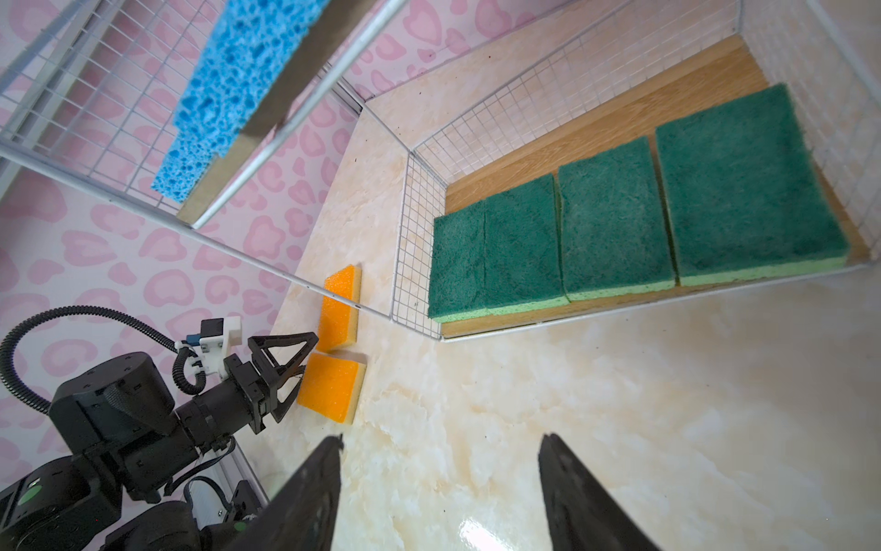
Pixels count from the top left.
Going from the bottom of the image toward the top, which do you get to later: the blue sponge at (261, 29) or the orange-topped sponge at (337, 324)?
the blue sponge
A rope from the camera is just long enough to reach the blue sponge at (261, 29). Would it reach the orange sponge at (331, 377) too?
no
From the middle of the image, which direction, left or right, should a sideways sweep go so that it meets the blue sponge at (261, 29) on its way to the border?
left
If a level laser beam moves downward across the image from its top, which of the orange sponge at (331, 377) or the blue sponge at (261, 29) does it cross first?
the blue sponge
